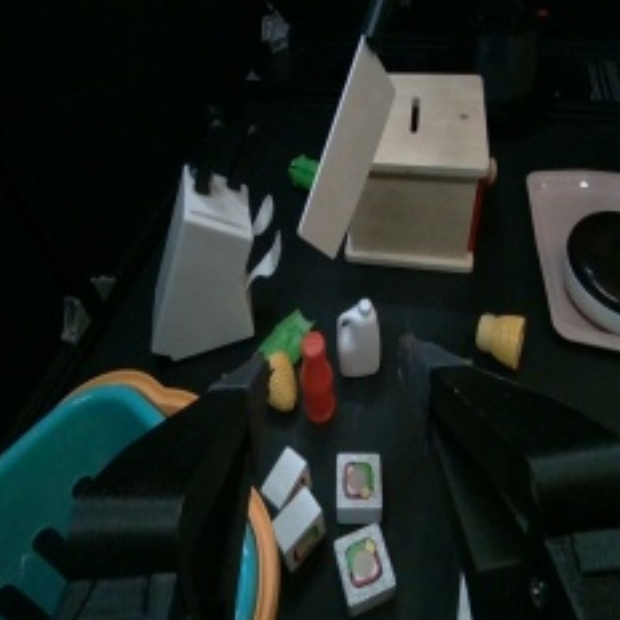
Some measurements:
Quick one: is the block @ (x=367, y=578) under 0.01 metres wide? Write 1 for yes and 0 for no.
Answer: 0
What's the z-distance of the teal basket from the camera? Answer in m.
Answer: approximately 0.232 metres
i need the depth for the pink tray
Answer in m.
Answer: approximately 0.426 metres
